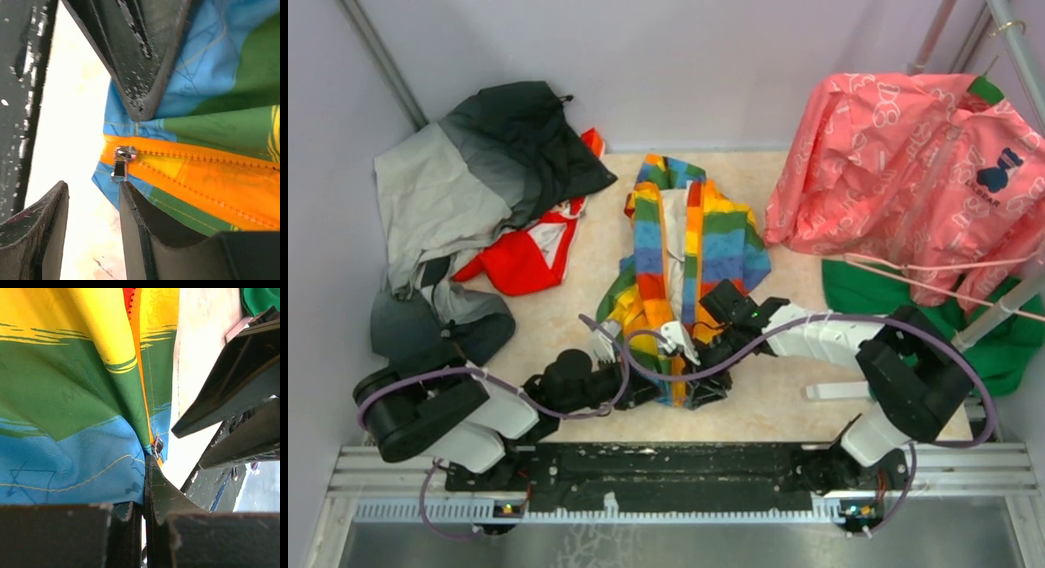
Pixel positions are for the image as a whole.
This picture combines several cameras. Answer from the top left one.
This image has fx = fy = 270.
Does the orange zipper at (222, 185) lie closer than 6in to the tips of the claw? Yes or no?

Yes

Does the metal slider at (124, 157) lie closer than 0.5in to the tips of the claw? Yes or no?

No

